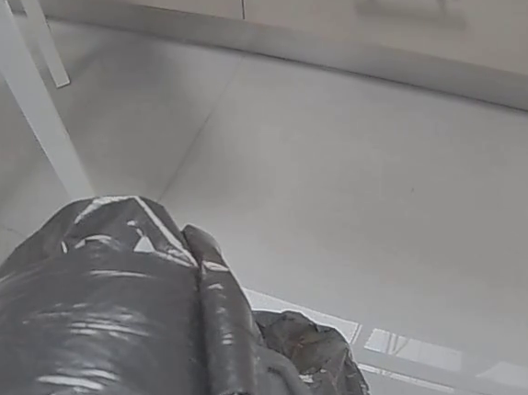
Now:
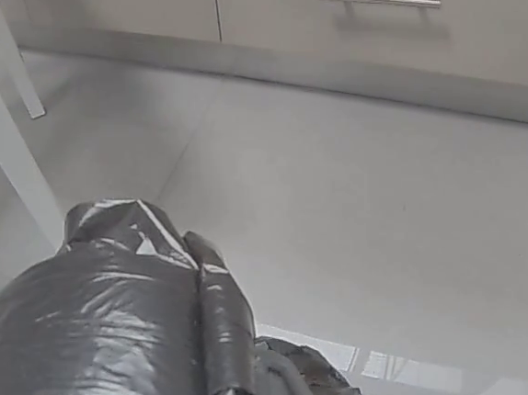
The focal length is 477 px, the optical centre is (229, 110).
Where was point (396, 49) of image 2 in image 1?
[414, 35]
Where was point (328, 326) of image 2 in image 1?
[332, 302]
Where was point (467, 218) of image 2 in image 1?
[473, 202]
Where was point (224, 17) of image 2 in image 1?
out of view
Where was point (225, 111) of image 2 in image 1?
[245, 87]
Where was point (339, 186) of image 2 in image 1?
[352, 165]
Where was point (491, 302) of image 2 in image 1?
[491, 284]
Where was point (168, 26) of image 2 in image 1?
[193, 2]
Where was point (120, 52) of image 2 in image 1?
[143, 25]
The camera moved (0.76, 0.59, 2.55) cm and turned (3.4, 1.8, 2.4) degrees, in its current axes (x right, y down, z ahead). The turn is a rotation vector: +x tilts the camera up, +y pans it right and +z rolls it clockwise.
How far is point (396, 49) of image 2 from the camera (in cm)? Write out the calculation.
In image 1: (414, 35)
Lens distortion: too large to triangulate
Depth ≈ 62.4 cm
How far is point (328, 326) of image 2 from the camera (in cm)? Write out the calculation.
In image 1: (332, 302)
Lens distortion: too large to triangulate
Depth ≈ 49.0 cm
